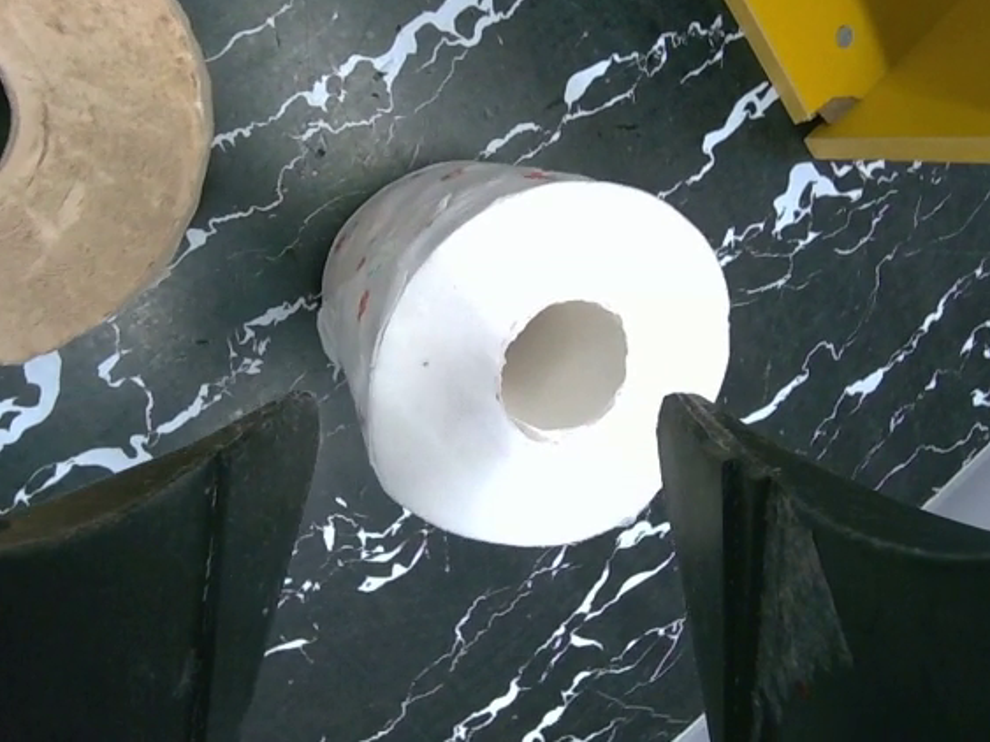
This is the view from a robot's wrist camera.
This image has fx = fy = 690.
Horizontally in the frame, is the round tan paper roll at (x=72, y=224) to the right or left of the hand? left
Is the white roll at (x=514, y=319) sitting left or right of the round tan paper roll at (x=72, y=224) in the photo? right
